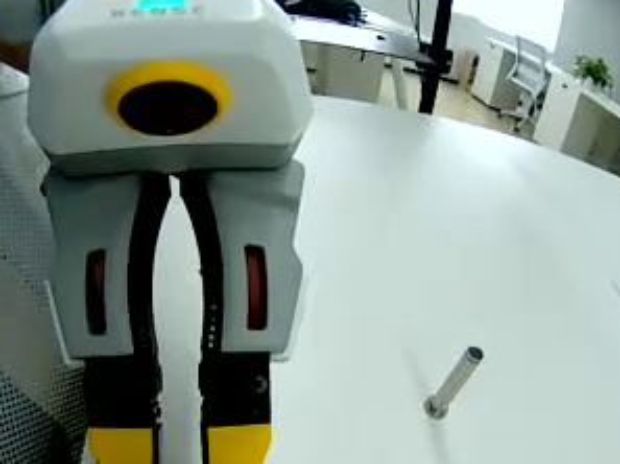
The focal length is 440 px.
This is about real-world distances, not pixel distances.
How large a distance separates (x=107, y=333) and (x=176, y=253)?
9.11 inches

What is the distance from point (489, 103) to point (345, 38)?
387.4 centimetres

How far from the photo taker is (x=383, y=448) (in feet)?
0.778

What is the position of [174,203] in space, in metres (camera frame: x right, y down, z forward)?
(-0.126, -0.029, 0.405)

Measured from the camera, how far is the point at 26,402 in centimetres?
20.3

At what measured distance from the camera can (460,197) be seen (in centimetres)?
53.6

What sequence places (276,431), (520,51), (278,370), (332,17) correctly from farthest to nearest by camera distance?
(520,51)
(332,17)
(278,370)
(276,431)

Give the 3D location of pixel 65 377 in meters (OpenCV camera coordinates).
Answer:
(-0.155, 0.090, 0.239)

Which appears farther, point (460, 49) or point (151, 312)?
point (460, 49)

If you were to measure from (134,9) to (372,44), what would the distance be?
36.01 inches

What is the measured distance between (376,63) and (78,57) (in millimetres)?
2973

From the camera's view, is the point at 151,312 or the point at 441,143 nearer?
the point at 151,312

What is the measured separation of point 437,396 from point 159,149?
228 millimetres

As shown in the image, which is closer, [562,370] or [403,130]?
[562,370]

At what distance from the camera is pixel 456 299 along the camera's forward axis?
0.367m

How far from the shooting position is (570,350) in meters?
0.351

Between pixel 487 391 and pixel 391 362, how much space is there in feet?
0.258

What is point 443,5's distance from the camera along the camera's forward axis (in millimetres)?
884

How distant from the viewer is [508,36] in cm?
425.0

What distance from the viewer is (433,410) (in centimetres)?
26.6

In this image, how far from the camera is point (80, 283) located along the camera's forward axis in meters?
0.120

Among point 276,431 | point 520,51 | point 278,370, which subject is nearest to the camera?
point 276,431

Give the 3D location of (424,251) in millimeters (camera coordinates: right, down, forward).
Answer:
(111, 15, 415)
